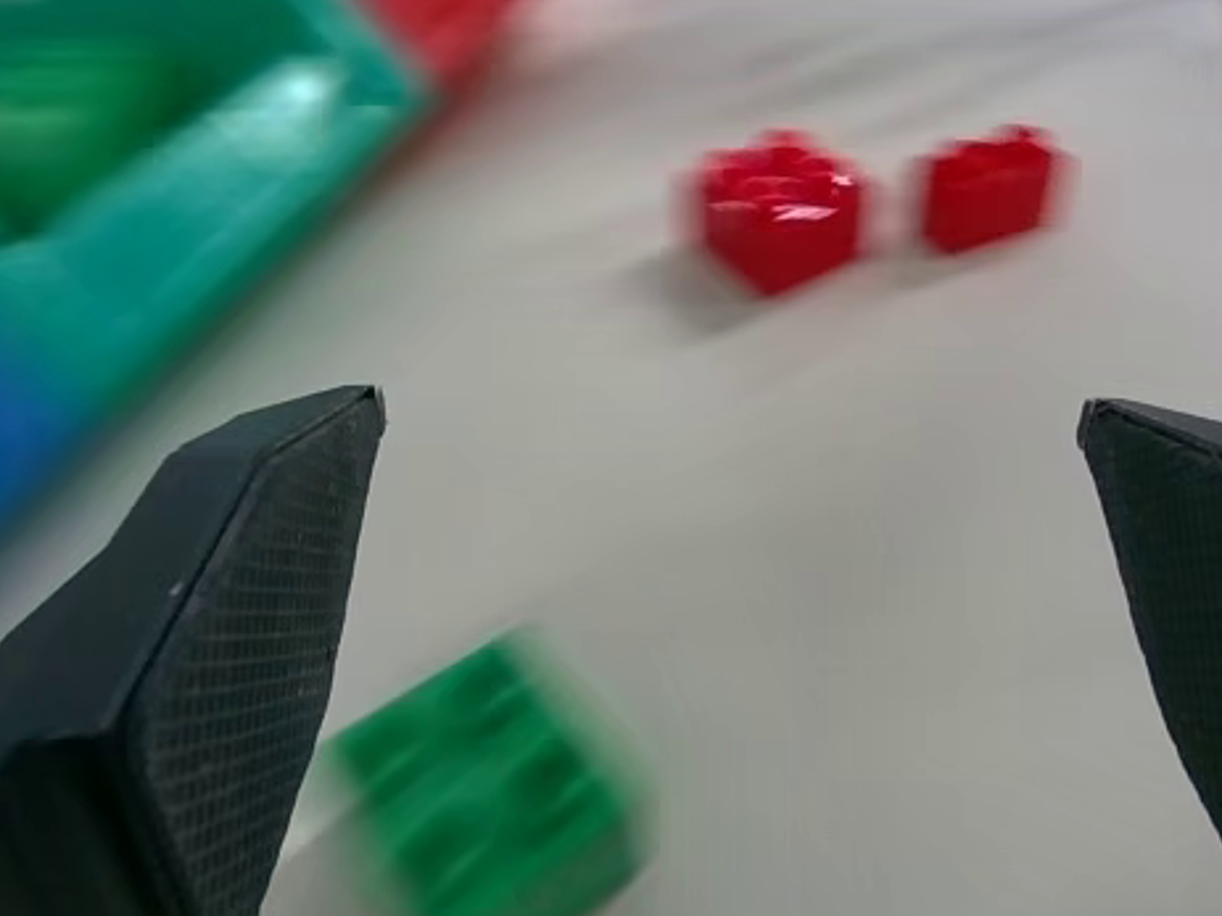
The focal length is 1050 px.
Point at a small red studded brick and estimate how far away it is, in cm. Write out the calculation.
Position in the image: (774, 201)
Endpoints: (702, 242), (859, 179)
Size in pixels = √((859 − 702)² + (242 − 179)²) = 169 px
Actual size ≈ 3.9 cm
Depth = focal length × actual size / size in pixels = 1050 × 3.9 / 169 = 24.2 cm
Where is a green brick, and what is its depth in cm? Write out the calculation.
Position in the image: (497, 822)
Endpoints: (386, 876), (589, 752)
Size in pixels = √((589 − 386)² + (876 − 752)²) = 238 px
Actual size ≈ 2.7 cm
Depth = focal length × actual size / size in pixels = 1050 × 2.7 / 238 = 11.9 cm
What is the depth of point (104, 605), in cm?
6.3
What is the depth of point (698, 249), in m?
0.255
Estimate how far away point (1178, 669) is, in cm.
8.4
